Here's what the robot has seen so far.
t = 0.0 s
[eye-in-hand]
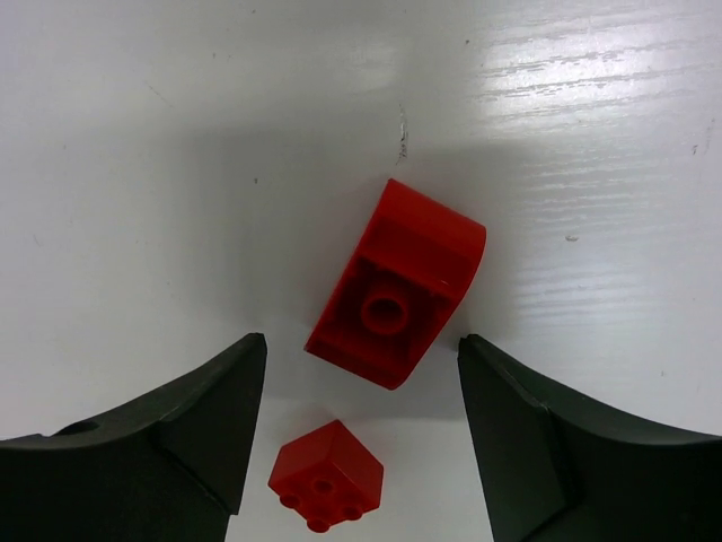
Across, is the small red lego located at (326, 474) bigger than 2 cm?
yes
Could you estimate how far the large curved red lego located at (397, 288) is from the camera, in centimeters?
around 12.5 cm
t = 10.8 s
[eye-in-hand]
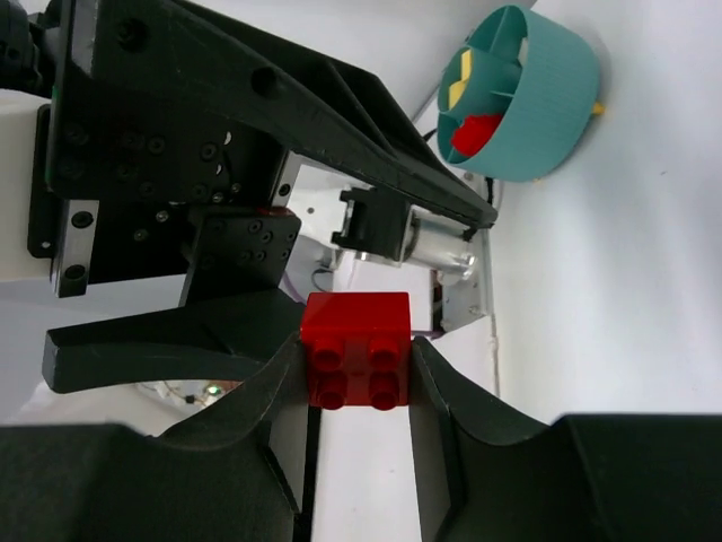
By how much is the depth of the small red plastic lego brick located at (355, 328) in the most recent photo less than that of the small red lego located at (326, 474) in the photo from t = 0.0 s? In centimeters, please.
3.5 cm
